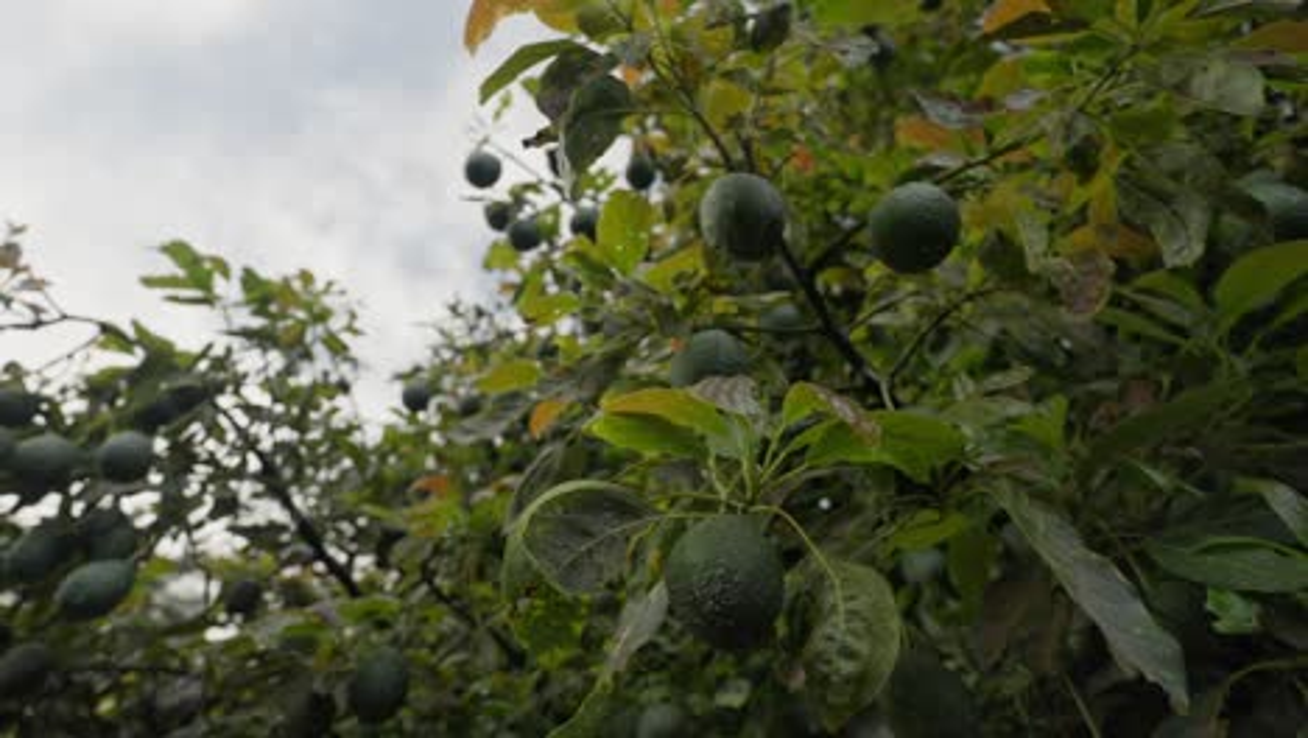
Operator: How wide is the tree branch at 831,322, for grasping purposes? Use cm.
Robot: About 1.2 centimetres, judging by the image.
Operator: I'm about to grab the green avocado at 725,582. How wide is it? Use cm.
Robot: Roughly 6.7 centimetres.
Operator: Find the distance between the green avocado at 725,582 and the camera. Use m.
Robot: The green avocado at 725,582 sits about 0.737 metres away.
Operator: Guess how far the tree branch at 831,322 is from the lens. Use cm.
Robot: The tree branch at 831,322 sits about 109.3 centimetres away.
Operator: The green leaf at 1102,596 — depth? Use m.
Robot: 0.744 metres or so.
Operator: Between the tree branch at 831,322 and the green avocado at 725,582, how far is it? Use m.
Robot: Straight line: 0.405 metres.
